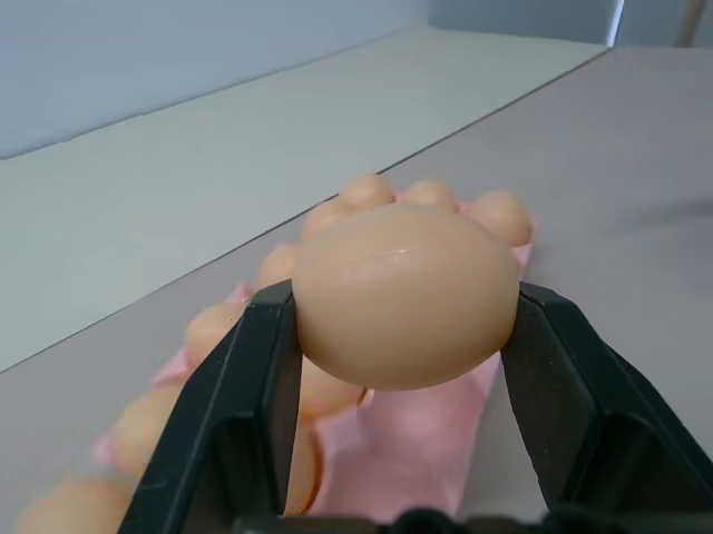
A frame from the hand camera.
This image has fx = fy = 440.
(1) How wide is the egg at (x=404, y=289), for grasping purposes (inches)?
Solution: 1.7 inches
